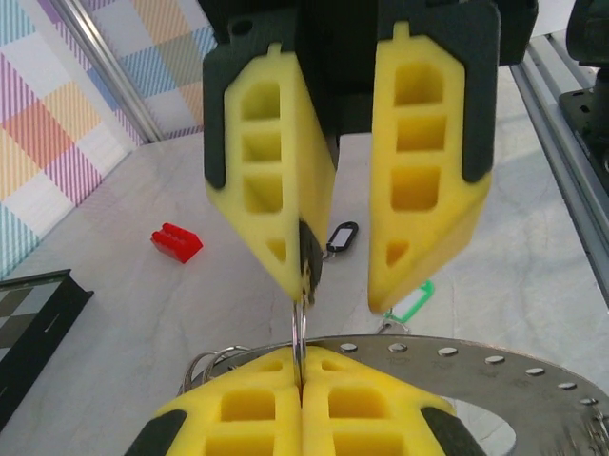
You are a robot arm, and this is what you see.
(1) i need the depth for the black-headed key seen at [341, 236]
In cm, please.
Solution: Approximately 36.3 centimetres
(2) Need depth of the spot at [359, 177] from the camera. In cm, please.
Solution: Approximately 43.9 centimetres
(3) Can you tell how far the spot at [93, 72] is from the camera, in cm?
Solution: Approximately 75.0 centimetres
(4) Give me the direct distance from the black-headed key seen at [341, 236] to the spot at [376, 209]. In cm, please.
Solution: Approximately 27.8 centimetres
